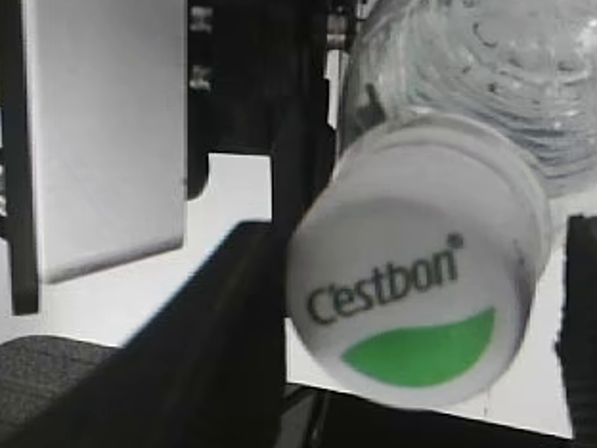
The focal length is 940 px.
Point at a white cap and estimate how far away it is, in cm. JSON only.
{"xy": [418, 259], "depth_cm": 11.1}
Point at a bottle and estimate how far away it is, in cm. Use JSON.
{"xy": [502, 79], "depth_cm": 17.6}
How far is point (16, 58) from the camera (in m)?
0.132
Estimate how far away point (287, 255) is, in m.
0.115
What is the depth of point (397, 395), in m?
0.116
